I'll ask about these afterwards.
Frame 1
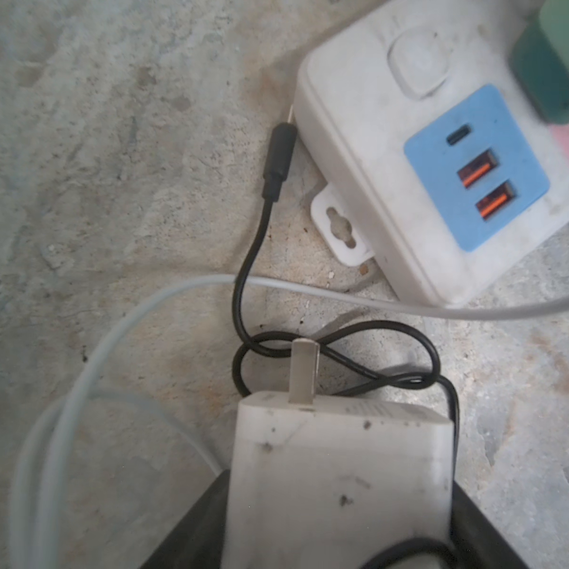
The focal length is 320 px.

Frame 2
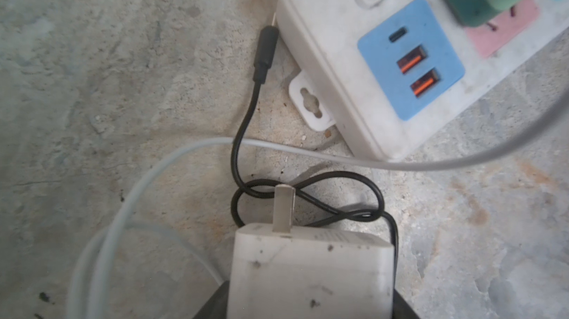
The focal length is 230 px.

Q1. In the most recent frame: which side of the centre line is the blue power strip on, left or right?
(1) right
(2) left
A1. (1) right

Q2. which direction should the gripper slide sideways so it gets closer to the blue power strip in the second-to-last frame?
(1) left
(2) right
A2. (2) right

